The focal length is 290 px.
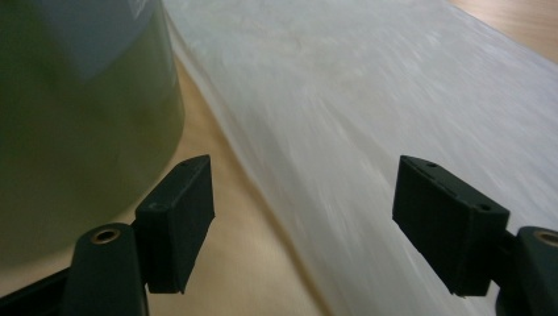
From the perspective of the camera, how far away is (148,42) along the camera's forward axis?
111mm

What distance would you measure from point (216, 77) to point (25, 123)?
0.430 ft

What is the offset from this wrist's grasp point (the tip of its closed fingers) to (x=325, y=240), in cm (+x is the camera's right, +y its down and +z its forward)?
(1.3, 3.2, 2.0)

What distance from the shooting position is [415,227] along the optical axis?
0.087 m

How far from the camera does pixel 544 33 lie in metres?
0.231

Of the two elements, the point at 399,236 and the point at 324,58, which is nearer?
the point at 399,236

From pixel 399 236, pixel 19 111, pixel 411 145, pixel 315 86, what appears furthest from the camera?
pixel 315 86

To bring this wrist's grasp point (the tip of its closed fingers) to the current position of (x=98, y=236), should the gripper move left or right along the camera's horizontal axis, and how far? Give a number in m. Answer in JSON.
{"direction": "left", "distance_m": 0.048}

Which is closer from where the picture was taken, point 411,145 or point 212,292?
point 212,292

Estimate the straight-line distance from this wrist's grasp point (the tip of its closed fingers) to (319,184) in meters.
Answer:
0.039

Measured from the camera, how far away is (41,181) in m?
0.095

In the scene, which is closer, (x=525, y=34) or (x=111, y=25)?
(x=111, y=25)

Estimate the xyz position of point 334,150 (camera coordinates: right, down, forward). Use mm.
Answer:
(32, -4, 162)

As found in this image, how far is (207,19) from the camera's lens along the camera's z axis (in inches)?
9.52

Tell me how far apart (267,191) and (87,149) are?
80 mm

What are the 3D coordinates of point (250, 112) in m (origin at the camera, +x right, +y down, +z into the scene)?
(-0.017, -0.028, 0.179)

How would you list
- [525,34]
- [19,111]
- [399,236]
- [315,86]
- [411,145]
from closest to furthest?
1. [19,111]
2. [399,236]
3. [411,145]
4. [315,86]
5. [525,34]

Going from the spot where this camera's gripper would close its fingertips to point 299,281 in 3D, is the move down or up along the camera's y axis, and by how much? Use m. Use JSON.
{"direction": "down", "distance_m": 0.046}

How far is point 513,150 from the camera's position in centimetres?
16.1

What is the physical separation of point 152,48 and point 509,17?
0.963 ft

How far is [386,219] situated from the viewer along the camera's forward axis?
139mm

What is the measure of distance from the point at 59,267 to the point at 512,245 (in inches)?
6.41

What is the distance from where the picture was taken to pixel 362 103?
0.604 ft

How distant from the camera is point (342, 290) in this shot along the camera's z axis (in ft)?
0.392

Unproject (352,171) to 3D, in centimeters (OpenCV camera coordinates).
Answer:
(4.0, 0.8, 15.4)

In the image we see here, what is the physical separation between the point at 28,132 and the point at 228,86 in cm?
12.5

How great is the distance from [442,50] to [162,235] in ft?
0.779
